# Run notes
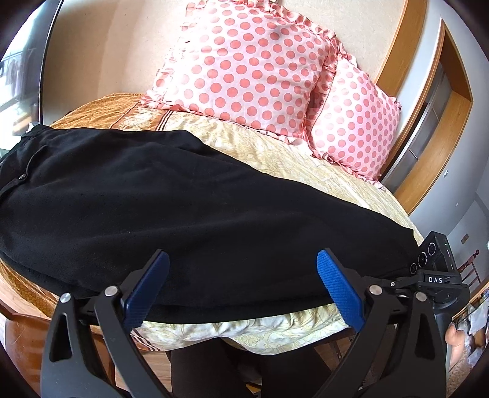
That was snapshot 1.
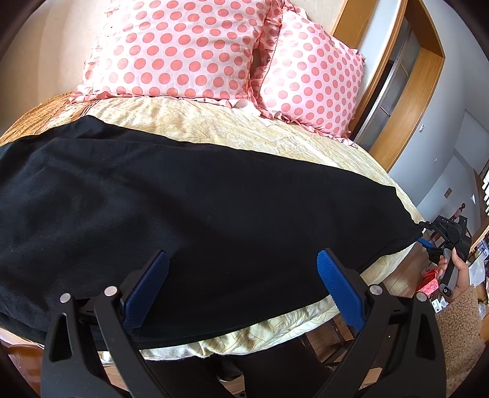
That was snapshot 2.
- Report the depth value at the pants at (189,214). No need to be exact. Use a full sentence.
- The pants at (189,214) has a depth from the camera of 15 cm.
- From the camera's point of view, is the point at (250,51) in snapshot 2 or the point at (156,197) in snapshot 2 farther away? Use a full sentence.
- Measured from the camera, the farther of the point at (156,197) in snapshot 2 and the point at (250,51) in snapshot 2 is the point at (250,51) in snapshot 2.
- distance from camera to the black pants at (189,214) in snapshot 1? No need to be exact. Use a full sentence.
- The camera is separated from the black pants at (189,214) in snapshot 1 by 19 cm.
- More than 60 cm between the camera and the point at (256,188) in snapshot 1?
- No
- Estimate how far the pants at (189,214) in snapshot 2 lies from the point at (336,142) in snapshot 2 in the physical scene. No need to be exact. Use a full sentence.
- The point at (336,142) in snapshot 2 and the pants at (189,214) in snapshot 2 are 59 cm apart.
